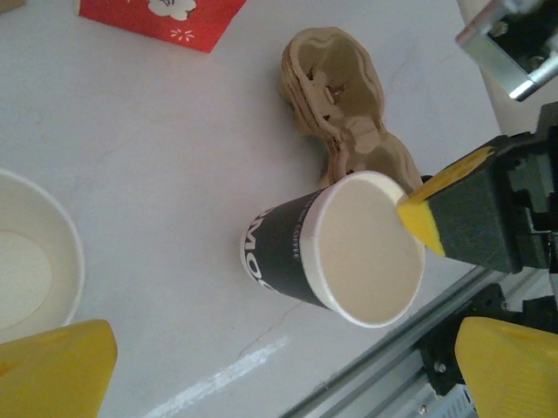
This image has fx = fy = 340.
Is the red bag near column 193, row 23's pixel x-coordinate greater than half the image width?
=> no
If this photo were flipped vertically, which side would the red bag near column 193, row 23 be on, right or left?
=> left
